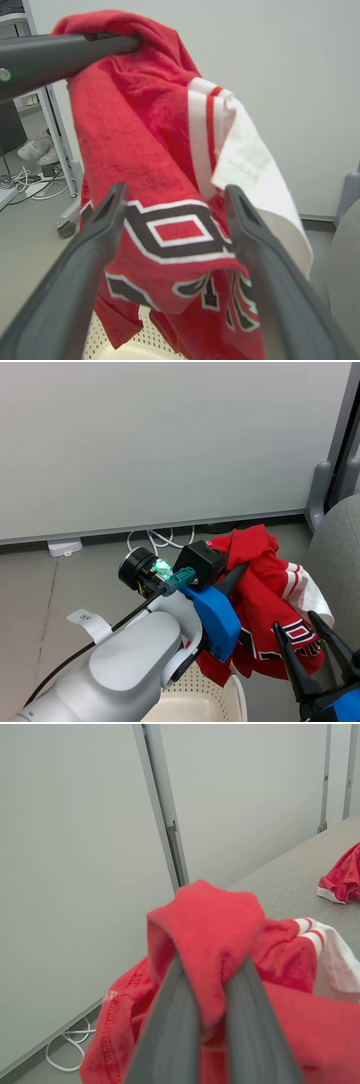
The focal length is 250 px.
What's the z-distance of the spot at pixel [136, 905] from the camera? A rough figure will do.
about 30 inches
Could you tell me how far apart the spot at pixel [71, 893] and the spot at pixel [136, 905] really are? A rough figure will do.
about 7 inches
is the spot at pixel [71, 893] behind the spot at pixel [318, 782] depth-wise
nope
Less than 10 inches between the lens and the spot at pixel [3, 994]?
nope
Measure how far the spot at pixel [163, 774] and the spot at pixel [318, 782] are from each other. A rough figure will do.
about 40 inches
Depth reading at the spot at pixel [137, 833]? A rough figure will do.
about 28 inches
